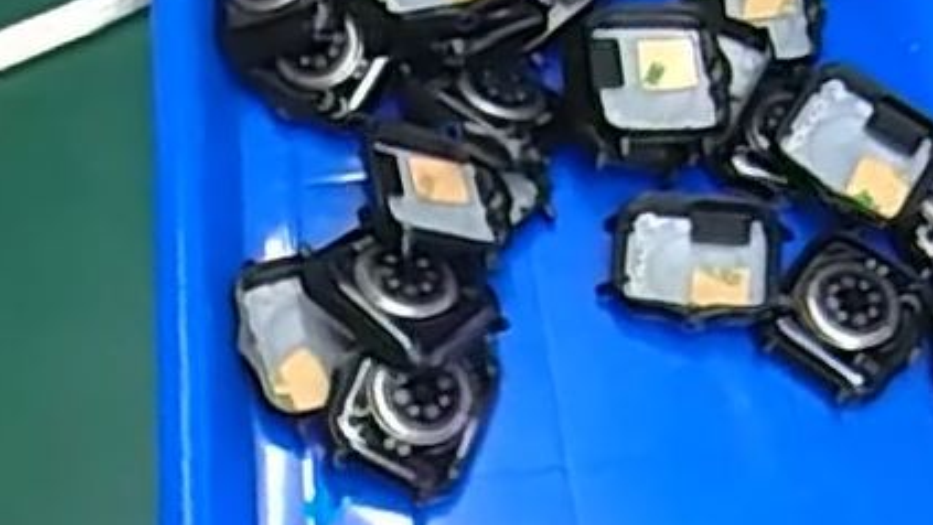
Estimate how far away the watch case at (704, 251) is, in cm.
38.1
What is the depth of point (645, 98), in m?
0.389
